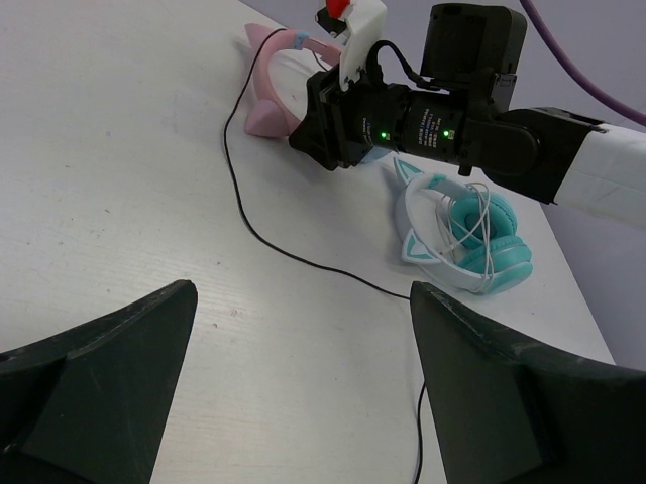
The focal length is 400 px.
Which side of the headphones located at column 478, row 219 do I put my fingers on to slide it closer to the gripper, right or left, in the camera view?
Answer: right
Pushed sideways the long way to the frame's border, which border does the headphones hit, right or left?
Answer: left
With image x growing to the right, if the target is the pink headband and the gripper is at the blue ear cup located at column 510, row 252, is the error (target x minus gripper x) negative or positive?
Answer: negative
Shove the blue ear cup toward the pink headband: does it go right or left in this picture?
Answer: left
